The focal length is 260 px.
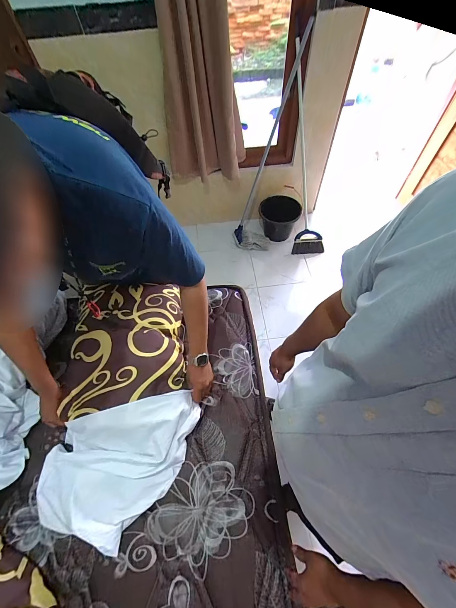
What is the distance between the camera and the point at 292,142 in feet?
5.004

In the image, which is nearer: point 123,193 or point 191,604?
point 123,193

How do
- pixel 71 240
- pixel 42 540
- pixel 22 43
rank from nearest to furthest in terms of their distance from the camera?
pixel 71 240
pixel 42 540
pixel 22 43

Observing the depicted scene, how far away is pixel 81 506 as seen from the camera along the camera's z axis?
66.7 cm

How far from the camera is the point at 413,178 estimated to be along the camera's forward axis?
1649mm

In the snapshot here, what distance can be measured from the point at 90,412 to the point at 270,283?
129.7 cm

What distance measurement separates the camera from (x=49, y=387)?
731mm

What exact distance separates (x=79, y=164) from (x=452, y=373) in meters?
0.544

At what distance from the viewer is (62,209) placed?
491 mm

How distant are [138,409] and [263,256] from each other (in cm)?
138.1

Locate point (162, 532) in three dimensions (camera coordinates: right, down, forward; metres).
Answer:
(-0.173, 0.603, 0.698)

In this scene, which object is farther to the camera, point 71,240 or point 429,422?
point 71,240

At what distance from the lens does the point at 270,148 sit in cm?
155.7

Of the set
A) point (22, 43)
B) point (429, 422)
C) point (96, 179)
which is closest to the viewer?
point (429, 422)

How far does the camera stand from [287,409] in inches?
17.23

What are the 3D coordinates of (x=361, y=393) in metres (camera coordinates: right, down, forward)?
(0.158, 0.107, 0.313)

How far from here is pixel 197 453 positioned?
78.8cm

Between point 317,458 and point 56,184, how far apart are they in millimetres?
572

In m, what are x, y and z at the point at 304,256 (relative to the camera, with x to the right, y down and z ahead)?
(0.536, -0.331, 1.840)

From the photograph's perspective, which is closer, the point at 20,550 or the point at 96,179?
the point at 96,179

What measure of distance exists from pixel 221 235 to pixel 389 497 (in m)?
1.774

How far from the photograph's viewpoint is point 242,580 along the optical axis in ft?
2.116

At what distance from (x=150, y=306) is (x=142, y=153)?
0.450 metres
